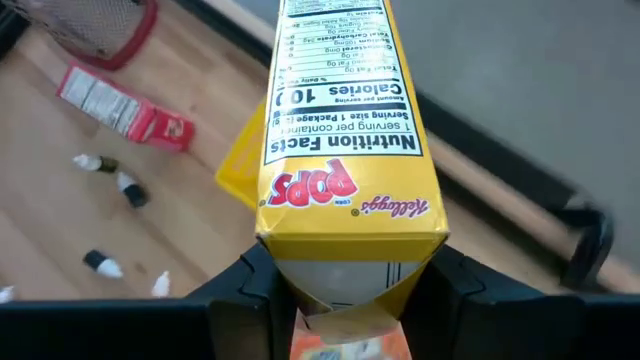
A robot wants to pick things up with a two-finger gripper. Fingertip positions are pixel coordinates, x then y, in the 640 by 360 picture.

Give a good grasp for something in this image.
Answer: [[98, 180], [107, 149]]

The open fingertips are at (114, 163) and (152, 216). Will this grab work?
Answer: No

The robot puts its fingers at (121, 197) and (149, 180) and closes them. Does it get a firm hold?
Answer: Yes

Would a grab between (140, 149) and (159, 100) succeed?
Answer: Yes

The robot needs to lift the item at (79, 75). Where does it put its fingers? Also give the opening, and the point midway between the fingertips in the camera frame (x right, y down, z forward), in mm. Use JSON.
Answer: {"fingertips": [[111, 136], [138, 84]], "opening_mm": 64, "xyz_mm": [-213, -73, 355]}

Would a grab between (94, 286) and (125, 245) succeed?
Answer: Yes

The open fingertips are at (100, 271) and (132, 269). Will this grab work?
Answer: No

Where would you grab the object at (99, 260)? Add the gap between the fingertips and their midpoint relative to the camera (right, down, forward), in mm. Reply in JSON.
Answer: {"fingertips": [[100, 278], [115, 249]], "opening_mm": 38, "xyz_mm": [-247, 103, 379]}

